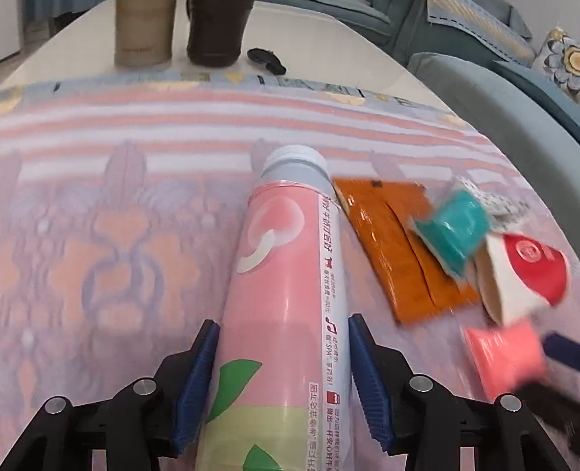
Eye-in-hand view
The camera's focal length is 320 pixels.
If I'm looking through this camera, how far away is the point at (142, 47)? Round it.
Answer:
27 centimetres, roughly.
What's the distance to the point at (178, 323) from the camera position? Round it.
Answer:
Depth: 13 centimetres.
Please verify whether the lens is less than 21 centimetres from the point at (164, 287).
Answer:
Yes
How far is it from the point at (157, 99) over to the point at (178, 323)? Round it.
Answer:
Roughly 21 centimetres in a straight line.
